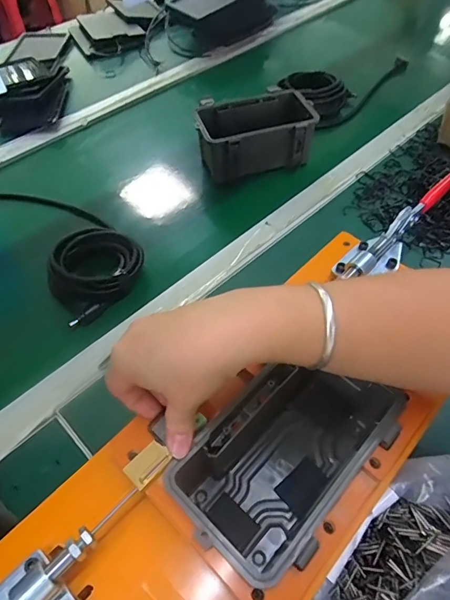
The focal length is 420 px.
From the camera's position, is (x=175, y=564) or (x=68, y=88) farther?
(x=68, y=88)

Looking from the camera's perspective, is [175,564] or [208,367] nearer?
[208,367]

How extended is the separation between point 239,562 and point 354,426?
0.17 m

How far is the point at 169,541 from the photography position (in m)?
0.29

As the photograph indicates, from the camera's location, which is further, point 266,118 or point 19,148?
point 19,148

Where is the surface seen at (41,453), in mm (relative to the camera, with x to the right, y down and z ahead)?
(-178, 149, 407)

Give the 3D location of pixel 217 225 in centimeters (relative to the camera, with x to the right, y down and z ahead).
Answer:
(-1.2, -12.8, 71.5)

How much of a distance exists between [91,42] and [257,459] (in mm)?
917

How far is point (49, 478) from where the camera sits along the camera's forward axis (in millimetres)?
395

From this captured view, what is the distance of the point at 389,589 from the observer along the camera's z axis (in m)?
0.29

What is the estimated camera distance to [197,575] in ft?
0.92

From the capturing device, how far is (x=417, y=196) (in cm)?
60.2

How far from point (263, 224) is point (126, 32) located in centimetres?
62.7

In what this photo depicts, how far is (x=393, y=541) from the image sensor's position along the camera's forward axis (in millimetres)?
312

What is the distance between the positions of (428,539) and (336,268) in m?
0.24

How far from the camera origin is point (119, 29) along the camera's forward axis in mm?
903

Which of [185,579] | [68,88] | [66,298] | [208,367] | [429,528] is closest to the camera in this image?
[208,367]

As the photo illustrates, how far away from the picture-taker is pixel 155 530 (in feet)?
0.98

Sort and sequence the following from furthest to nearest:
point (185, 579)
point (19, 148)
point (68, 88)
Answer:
1. point (68, 88)
2. point (19, 148)
3. point (185, 579)

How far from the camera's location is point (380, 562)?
0.31 m

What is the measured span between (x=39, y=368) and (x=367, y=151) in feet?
4.97

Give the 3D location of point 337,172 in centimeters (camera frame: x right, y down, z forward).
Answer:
(17.1, -19.5, 63.7)

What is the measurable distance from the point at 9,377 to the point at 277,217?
1.47 m
